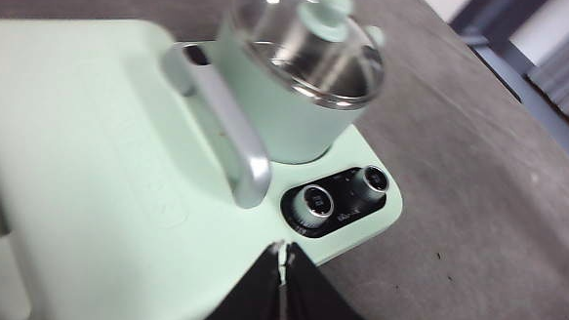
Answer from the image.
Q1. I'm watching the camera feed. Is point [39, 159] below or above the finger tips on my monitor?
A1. above

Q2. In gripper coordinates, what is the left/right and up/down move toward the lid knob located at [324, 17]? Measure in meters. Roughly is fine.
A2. right 0.03 / up 0.05

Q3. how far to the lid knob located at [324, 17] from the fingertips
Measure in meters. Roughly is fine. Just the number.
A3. 0.29

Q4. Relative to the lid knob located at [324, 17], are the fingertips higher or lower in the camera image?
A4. lower

